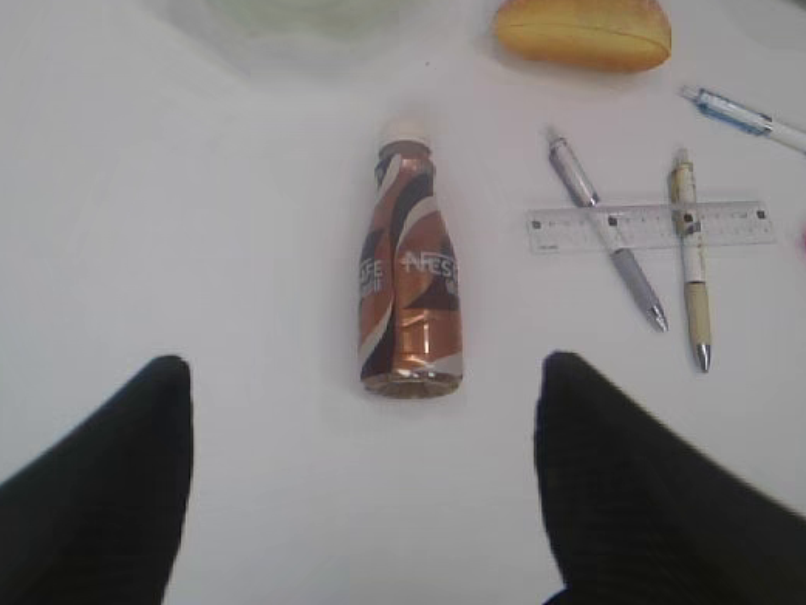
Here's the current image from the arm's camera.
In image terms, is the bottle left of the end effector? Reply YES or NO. NO
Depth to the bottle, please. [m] ~0.413 metres
